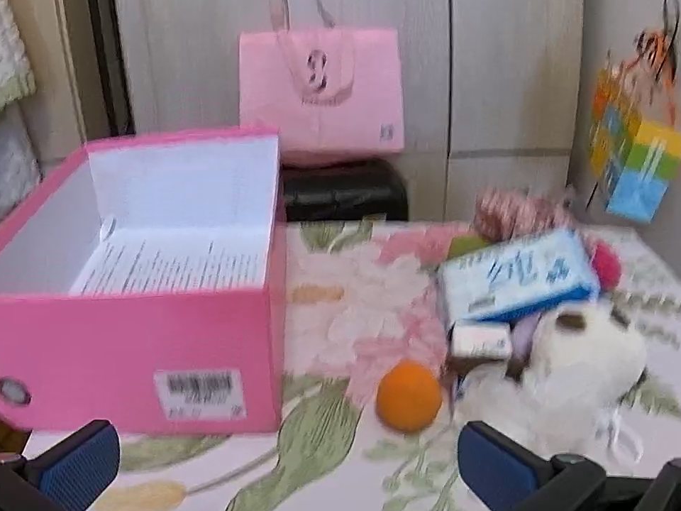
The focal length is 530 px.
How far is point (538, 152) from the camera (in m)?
1.13
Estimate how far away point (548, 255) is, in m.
0.37
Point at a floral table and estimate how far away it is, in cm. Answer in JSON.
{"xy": [277, 502], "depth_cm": 27.8}
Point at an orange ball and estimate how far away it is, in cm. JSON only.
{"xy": [408, 397], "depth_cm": 30.2}
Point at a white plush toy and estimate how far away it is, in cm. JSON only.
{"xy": [582, 360], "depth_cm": 28.6}
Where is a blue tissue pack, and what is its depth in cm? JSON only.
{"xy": [518, 279], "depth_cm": 37.3}
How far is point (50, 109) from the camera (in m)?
1.13
